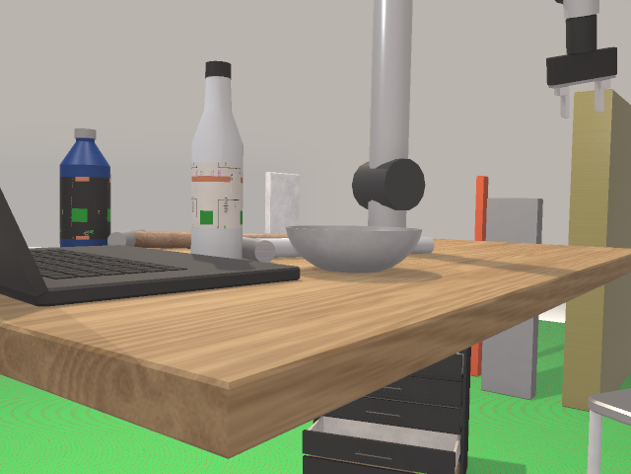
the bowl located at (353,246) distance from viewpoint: 22.5 inches
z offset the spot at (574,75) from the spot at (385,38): 9.1 inches
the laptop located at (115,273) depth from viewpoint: 18.3 inches
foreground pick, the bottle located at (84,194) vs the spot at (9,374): The spot at (9,374)
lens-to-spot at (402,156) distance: 35.7 inches
